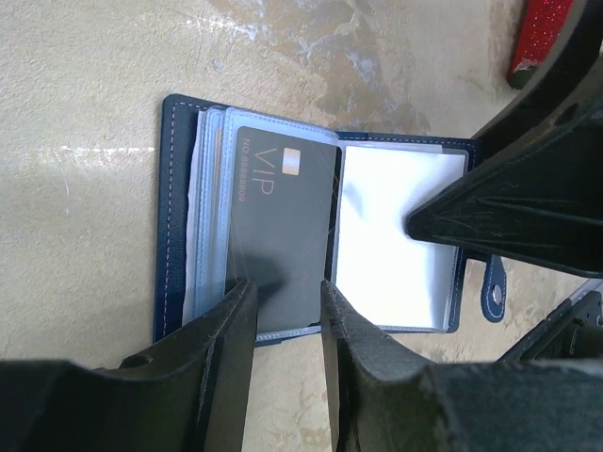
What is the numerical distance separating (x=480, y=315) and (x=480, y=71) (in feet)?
0.622

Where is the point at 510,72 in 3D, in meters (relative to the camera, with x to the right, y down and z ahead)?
(0.161, -0.124, 0.289)

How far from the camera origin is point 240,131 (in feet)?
0.468

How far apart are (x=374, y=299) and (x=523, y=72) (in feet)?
0.740

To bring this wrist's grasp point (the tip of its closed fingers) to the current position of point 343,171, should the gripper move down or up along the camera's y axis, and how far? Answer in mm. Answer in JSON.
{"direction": "up", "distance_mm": 52}

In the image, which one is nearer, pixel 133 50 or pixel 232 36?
pixel 133 50

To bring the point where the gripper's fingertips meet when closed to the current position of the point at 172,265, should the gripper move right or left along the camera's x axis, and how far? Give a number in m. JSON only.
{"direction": "left", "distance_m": 0.043}

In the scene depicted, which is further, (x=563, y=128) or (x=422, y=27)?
(x=422, y=27)

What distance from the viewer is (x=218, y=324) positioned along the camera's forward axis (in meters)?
0.097

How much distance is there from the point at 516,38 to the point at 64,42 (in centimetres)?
32.5

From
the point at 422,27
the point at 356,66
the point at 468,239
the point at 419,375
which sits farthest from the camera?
the point at 422,27

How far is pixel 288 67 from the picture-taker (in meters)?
0.170

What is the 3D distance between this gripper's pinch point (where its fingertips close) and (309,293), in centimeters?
2.6

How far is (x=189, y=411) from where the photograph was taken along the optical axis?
61 mm

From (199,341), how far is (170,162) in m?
0.076

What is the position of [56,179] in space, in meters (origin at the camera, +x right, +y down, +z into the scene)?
(-0.082, -0.016, 0.119)

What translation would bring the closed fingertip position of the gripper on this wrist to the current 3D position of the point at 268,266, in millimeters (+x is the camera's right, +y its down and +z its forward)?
(-8, -9, 9)

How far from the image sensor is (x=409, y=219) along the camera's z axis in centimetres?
17.9

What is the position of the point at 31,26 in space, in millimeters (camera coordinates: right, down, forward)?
(-86, -63, 113)

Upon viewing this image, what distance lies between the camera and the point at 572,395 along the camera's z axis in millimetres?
31

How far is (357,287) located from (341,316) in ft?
0.278

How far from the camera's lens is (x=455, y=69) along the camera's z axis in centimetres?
25.1

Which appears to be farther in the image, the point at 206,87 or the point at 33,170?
the point at 206,87

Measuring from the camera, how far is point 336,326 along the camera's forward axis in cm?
9.7

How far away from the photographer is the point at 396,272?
0.607 ft

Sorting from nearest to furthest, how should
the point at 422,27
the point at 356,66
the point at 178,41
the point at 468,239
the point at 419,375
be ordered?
the point at 419,375, the point at 178,41, the point at 468,239, the point at 356,66, the point at 422,27

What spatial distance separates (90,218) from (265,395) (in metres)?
0.110
